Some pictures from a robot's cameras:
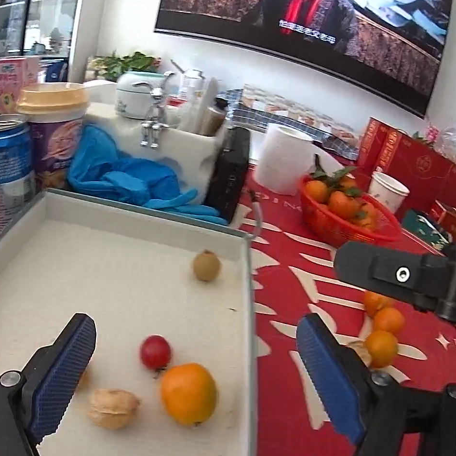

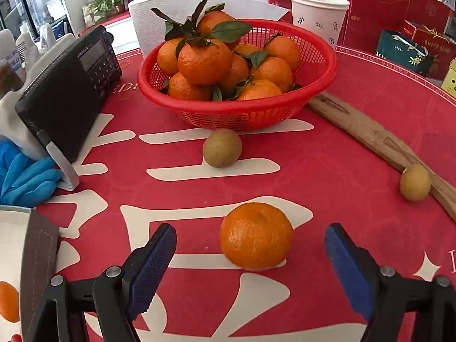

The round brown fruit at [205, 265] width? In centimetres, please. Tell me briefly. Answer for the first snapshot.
roughly 2.6 centimeters
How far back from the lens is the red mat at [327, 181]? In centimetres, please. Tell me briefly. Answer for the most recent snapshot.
Approximately 14.9 centimeters.
